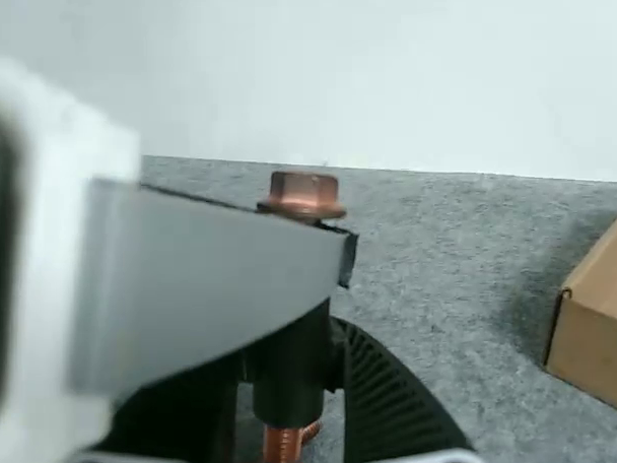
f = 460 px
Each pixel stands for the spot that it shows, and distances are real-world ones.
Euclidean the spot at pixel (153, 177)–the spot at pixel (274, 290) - 45 centimeters
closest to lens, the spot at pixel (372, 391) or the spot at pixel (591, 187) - The spot at pixel (372, 391)
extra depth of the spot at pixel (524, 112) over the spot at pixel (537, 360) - 15 centimeters
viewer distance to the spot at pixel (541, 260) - 30 centimeters
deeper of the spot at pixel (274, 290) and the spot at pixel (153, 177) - The spot at pixel (153, 177)
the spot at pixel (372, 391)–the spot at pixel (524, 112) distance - 35 centimeters
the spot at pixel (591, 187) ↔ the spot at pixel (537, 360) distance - 20 centimeters
